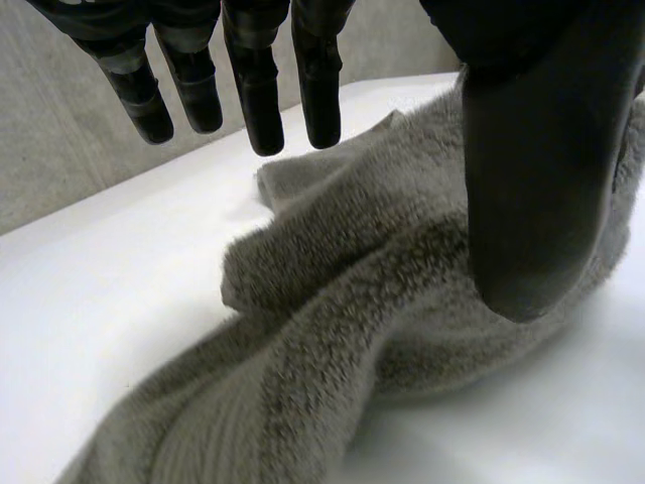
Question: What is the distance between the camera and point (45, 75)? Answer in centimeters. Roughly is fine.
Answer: 57 cm.

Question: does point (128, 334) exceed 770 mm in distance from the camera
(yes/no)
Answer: No.

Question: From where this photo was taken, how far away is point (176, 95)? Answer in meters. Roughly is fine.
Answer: 0.71 m.

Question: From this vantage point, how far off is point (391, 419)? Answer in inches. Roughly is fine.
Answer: 10 in.

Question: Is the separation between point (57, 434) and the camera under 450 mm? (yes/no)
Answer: Yes.

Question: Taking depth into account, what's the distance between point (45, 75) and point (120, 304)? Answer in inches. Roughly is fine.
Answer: 16 in.

